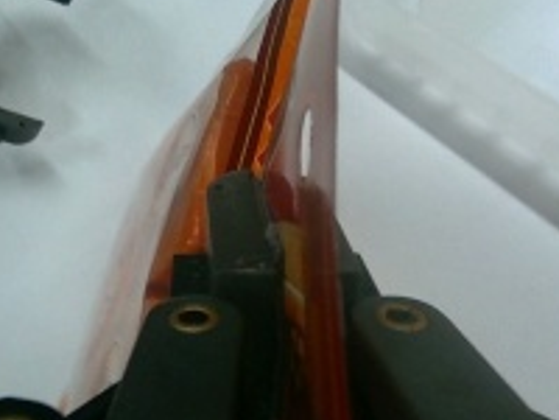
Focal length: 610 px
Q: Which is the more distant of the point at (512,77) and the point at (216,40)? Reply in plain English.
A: In terms of distance to the camera, between the point at (512,77) and the point at (216,40) the larger belongs to the point at (216,40).
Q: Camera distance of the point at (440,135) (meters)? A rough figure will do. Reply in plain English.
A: The point at (440,135) lies at roughly 0.31 m from the camera.
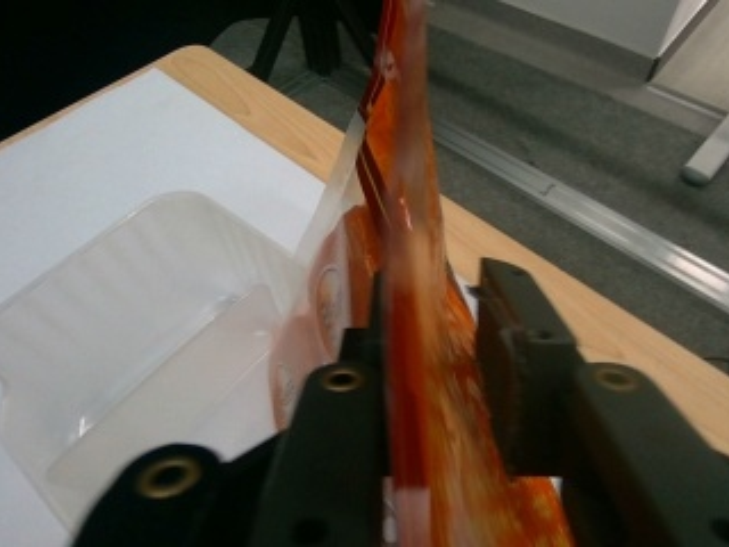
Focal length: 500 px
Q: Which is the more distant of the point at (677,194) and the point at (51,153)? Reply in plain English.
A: In terms of distance to the camera, between the point at (677,194) and the point at (51,153) the larger belongs to the point at (677,194).
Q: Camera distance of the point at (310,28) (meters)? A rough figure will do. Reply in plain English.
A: The point at (310,28) lies at roughly 1.41 m from the camera.
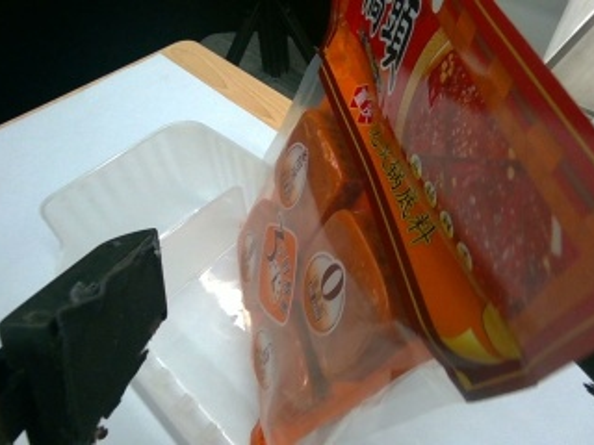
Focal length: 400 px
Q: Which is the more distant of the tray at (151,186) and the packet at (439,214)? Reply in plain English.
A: In terms of distance to the camera, between the tray at (151,186) and the packet at (439,214) the larger belongs to the tray.
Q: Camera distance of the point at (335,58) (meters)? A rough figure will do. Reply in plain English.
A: The point at (335,58) lies at roughly 0.20 m from the camera.
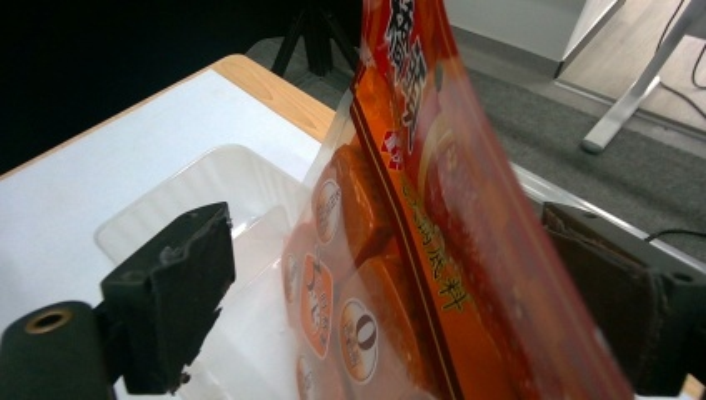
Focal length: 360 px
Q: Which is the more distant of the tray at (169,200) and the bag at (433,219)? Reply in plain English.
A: In terms of distance to the camera, between the tray at (169,200) and the bag at (433,219) the larger belongs to the tray.
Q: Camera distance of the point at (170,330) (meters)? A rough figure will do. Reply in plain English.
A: The point at (170,330) lies at roughly 0.07 m from the camera.
